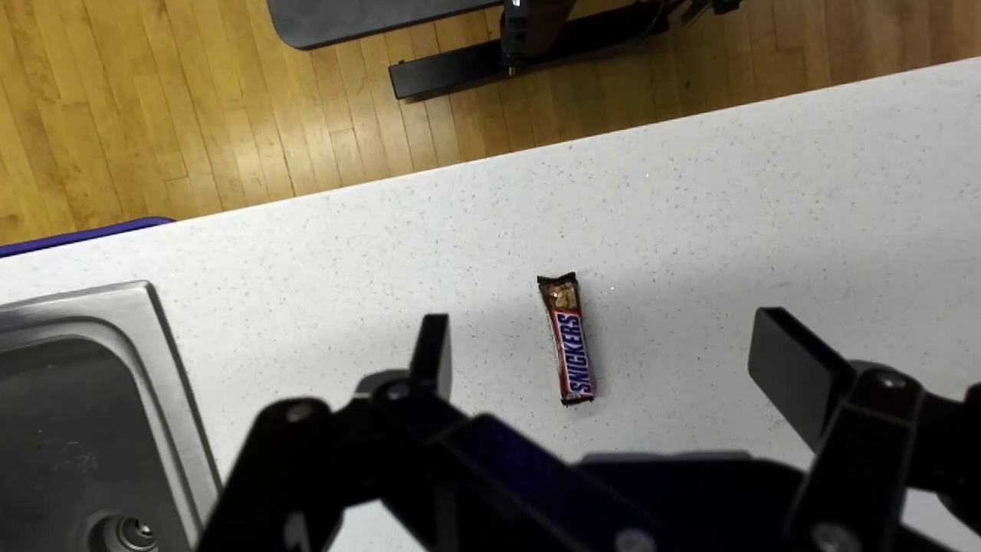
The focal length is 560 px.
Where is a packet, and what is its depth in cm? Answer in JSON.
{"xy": [569, 340], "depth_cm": 48.0}
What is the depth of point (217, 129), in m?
1.30
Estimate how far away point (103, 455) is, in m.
0.65
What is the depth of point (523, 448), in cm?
8.9
